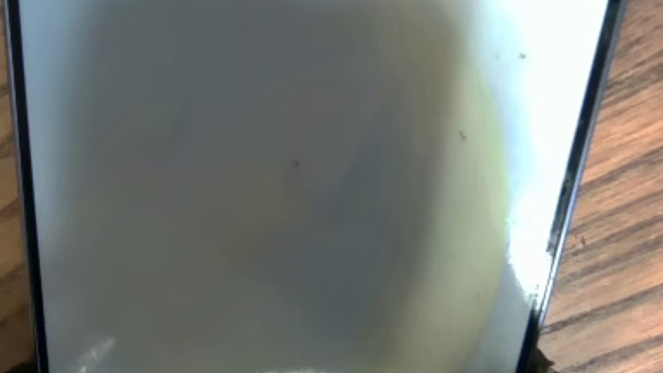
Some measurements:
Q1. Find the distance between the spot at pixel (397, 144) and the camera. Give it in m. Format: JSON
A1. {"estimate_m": 0.078}

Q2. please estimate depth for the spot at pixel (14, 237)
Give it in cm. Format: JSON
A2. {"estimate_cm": 8.2}

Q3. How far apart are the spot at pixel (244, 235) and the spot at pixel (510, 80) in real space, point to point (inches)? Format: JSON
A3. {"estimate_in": 1.6}

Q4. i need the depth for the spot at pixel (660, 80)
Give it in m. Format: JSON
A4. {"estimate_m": 0.087}

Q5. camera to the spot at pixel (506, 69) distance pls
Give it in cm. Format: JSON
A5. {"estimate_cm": 7.6}

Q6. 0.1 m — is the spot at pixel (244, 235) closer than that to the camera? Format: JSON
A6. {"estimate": true}

